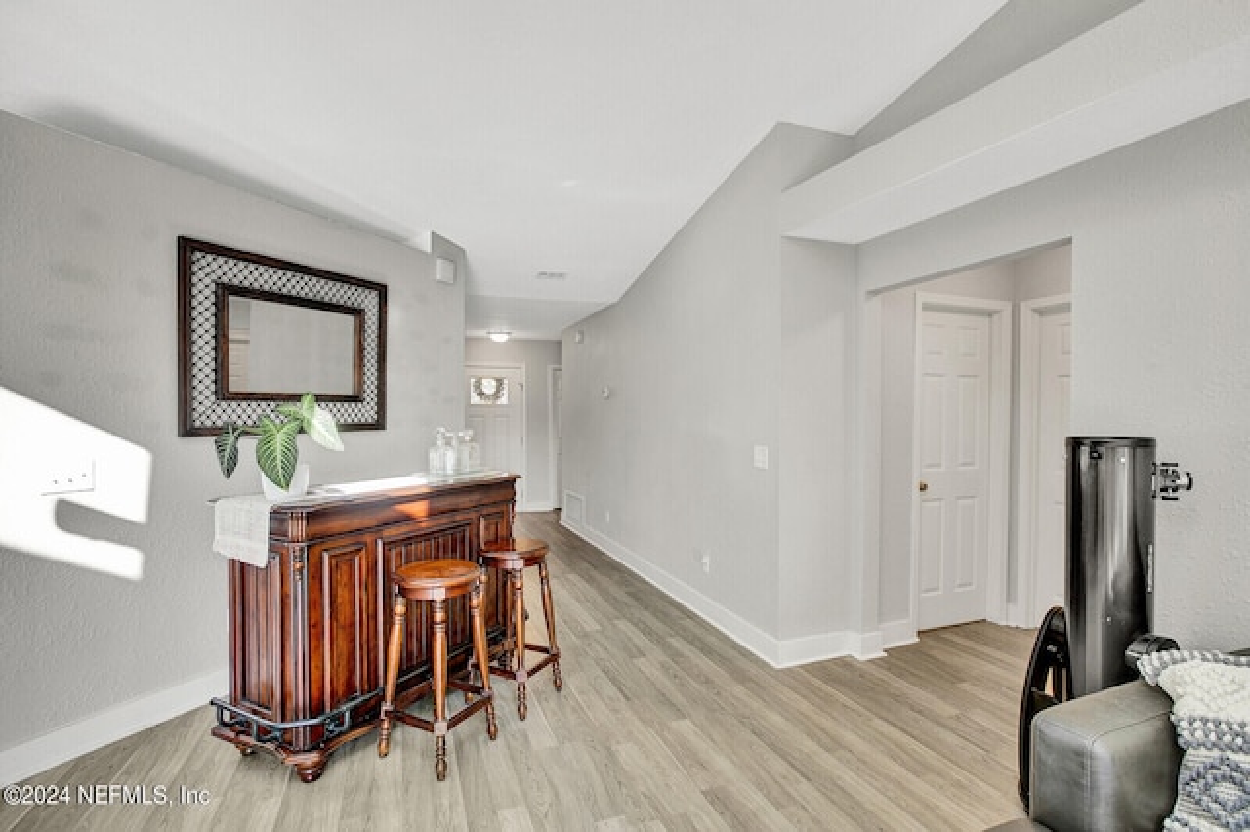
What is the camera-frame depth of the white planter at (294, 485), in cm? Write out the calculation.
Edge pixels: (260, 482), (309, 482)
Actual size across the view ≈ 18.5 cm
Size in the image = 309 − 260 = 49 px
Focal length ≈ 610 px
Depth = focal length × actual size ÷ size in the image = 610 × 18.5 ÷ 49 = 230.3 cm
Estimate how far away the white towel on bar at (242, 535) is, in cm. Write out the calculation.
Edge pixels: (252, 494), (252, 566)
Actual size across the view ≈ 26.0 cm
Size in the image = 566 − 494 = 72 px
Depth = focal length × actual size ÷ size in the image = 610 × 26.0 ÷ 72 = 220.3 cm
